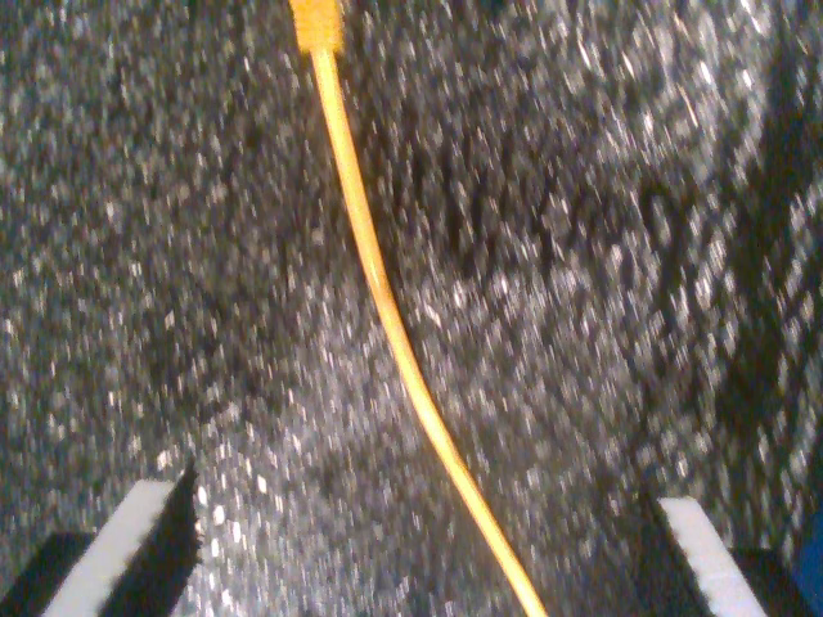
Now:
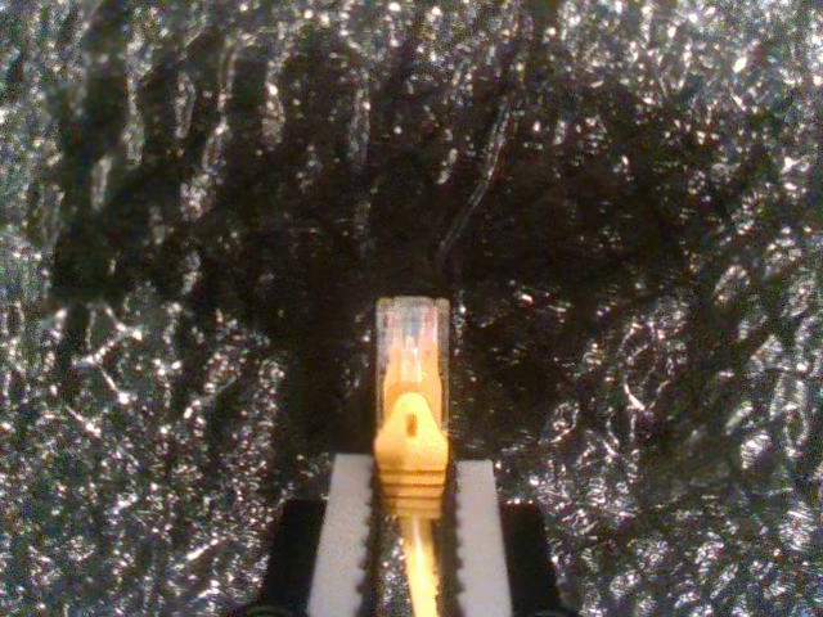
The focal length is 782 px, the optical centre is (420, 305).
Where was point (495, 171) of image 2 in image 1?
out of view
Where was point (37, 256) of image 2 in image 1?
out of view
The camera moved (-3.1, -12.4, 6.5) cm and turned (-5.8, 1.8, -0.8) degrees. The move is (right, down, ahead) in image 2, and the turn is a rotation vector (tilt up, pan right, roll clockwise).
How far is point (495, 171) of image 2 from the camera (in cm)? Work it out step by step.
In image 1: out of view, so can't triangulate
Estimated depth: about 12.1 cm
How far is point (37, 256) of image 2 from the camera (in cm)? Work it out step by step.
In image 1: out of view, so can't triangulate
Estimated depth: about 12.0 cm
